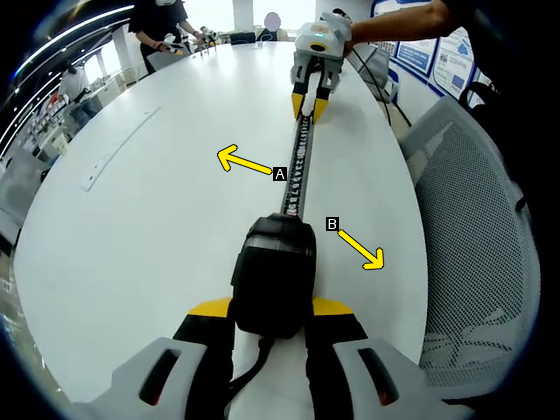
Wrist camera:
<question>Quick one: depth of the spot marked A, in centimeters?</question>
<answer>26.2</answer>
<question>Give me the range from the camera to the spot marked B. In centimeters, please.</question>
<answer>18.1</answer>
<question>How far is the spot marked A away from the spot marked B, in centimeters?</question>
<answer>26.5</answer>
